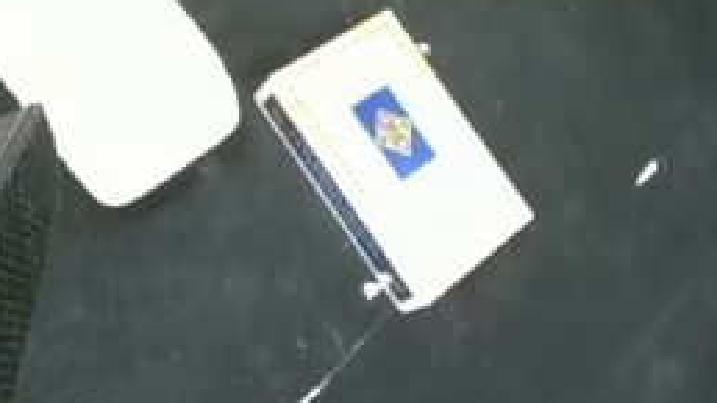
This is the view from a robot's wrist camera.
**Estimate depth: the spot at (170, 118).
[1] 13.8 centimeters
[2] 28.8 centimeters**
[2]

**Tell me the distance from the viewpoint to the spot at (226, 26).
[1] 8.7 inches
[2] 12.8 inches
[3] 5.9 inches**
[2]

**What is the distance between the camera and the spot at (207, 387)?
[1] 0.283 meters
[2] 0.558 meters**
[1]

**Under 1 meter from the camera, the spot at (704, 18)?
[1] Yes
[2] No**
[1]

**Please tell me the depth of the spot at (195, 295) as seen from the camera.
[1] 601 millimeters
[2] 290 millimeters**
[2]

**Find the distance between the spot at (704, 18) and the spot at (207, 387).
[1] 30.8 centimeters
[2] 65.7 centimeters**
[1]

